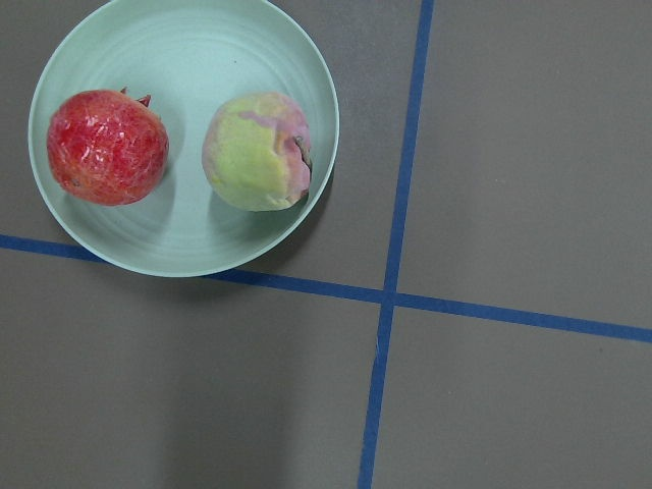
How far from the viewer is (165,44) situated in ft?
1.240

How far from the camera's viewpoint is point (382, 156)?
0.376 m

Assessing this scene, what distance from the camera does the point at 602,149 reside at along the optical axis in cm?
37.9

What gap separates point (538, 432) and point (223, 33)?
395 millimetres

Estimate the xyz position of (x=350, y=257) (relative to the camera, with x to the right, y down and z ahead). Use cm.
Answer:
(1.9, 1.1, 36.6)

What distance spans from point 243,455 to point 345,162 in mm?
236

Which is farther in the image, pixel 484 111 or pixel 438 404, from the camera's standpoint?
pixel 484 111

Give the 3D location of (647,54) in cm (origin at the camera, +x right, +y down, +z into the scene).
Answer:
(26.8, -15.7, 39.0)

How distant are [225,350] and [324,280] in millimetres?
92

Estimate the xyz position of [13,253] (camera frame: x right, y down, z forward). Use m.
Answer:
(-0.242, 0.008, 0.363)

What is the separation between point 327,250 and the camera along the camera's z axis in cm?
36.6

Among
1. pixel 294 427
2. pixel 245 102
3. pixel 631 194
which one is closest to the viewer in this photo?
pixel 245 102

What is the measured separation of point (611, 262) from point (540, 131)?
117 mm

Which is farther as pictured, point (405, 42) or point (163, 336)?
point (405, 42)

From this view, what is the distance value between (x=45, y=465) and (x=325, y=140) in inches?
12.50

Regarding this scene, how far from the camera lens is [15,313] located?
0.357 metres

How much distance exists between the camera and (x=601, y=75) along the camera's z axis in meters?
0.387

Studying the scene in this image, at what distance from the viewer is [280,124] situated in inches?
12.01

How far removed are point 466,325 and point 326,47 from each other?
9.84 inches

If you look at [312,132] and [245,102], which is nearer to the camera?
[245,102]

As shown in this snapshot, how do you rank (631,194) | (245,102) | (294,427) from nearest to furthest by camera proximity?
(245,102) < (294,427) < (631,194)

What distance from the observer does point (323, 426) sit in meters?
0.350

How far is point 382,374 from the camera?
355 millimetres
